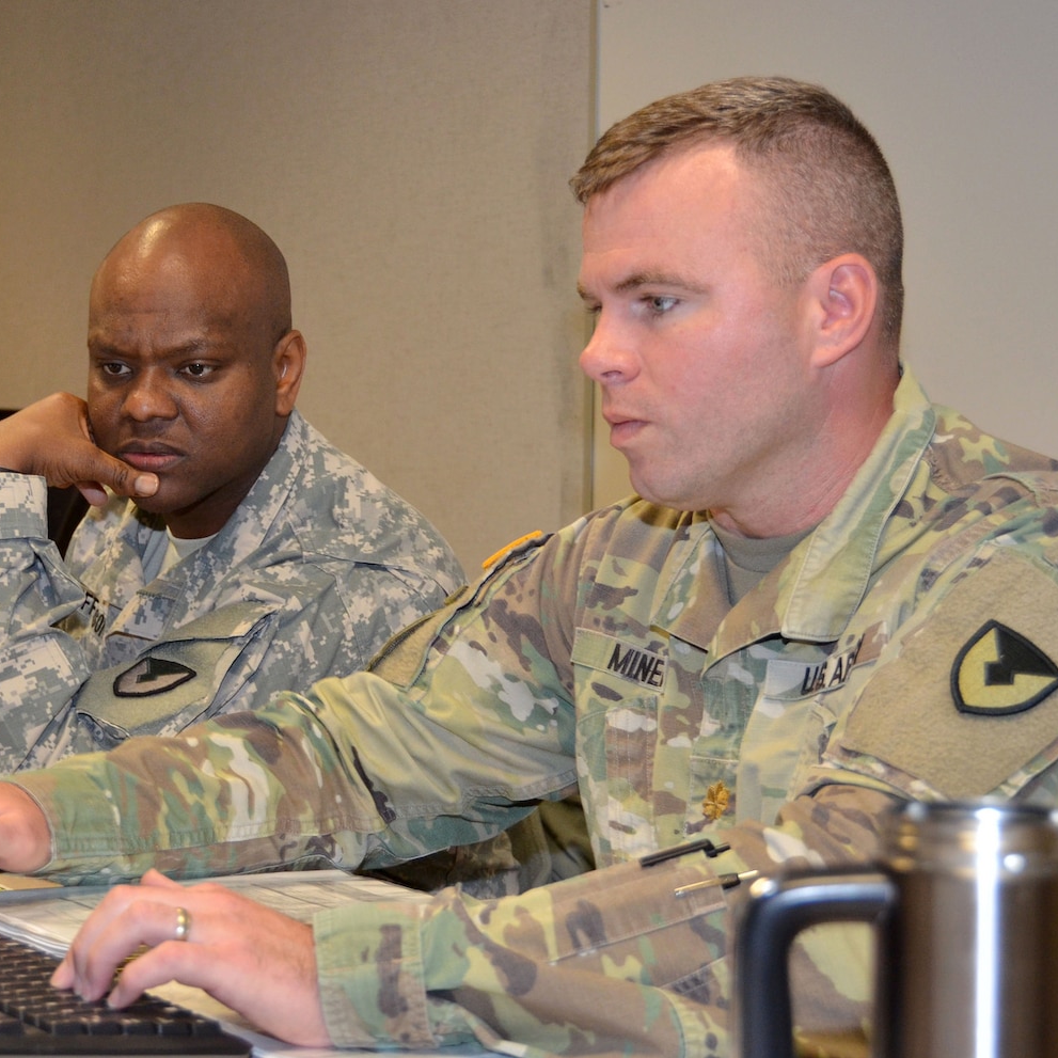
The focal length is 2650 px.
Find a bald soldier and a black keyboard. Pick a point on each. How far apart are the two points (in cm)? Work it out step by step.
Bald soldier: at (182, 534), depth: about 223.7 cm
Black keyboard: at (17, 1008), depth: about 121.1 cm
Gap in the image plane: about 23.6 cm
Depth gap = 223.7 - 121.1 = 102.6 cm
Distance = sqrt(gap in the image plane^2 + depth gap^2) = sqrt(23.6^2 + 102.6^2) = 105.3 cm
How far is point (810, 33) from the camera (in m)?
2.378
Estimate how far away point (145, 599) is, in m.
2.176
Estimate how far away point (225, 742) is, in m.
1.623
